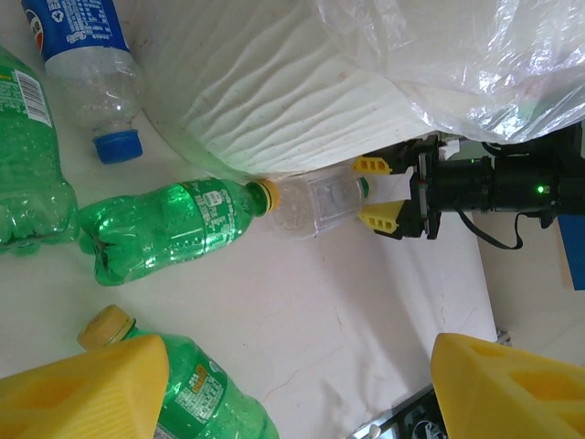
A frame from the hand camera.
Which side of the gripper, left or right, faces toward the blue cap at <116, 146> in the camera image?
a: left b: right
a

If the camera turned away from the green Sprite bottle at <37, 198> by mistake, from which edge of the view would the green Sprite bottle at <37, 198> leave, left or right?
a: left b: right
a

